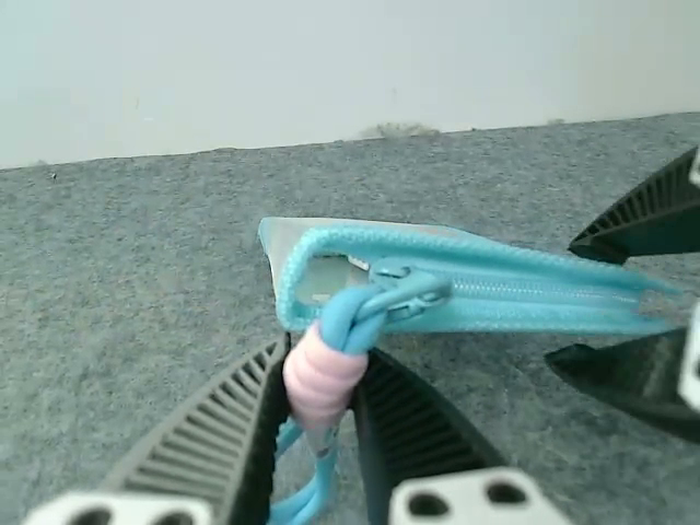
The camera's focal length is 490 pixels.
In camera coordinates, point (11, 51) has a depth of 41 centimeters.
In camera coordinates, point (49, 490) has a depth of 22 centimeters.
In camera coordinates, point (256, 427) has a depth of 9 centimeters.
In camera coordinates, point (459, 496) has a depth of 7 centimeters.
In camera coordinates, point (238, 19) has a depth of 40 centimeters.
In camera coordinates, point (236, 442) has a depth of 9 centimeters.
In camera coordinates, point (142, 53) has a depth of 42 centimeters.
